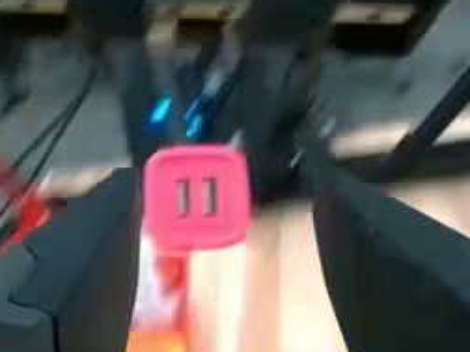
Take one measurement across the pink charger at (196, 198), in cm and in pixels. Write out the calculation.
True size ≈ 3.3 cm
Edges: (192, 146), (200, 249)
Apparent size = sqrt((200 - 192)^2 + (249 - 146)^2) = 103 px
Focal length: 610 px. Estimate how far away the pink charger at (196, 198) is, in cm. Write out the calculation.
Distance = focal length * true size / apparent size = 610 * 3.3 / 103 = 19.5 cm
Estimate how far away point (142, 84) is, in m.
0.221
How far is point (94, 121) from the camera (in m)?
4.307
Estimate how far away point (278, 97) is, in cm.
21.8
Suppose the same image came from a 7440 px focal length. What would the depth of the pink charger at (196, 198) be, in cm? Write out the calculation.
Distance = focal length * true size / apparent size = 7440 * 3.3 / 103 = 238.4 cm
